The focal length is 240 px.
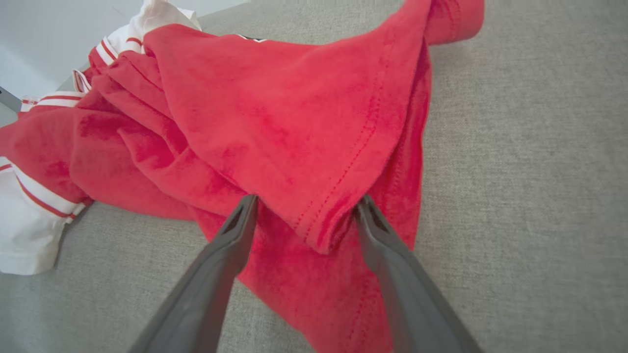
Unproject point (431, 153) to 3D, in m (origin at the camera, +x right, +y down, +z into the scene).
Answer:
(0.061, -0.022, 0.125)

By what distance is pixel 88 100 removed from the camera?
0.549ft

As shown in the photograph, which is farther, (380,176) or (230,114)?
(230,114)

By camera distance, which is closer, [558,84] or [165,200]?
[558,84]

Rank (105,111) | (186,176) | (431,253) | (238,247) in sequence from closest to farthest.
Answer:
(238,247) → (431,253) → (186,176) → (105,111)

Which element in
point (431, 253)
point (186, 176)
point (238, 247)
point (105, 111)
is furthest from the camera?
point (105, 111)

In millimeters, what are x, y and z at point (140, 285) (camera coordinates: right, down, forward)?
(-112, 59, 149)

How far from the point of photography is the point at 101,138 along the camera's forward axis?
0.543 ft

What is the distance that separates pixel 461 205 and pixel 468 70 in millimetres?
88

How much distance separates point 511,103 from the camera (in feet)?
0.401

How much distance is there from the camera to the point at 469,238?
10.4 centimetres

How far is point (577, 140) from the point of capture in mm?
105

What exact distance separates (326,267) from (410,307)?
5.5 cm

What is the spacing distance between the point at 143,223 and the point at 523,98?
0.827ft

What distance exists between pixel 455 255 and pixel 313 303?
0.222 ft

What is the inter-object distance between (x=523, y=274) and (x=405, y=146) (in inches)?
2.93

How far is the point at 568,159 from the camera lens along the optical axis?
103mm

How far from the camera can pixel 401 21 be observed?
0.114m

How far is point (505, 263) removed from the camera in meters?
0.096

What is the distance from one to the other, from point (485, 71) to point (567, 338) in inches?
5.42

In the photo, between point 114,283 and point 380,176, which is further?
point 114,283

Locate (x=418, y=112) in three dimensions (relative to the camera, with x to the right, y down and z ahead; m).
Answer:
(0.054, -0.043, 0.123)

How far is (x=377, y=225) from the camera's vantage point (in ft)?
0.305
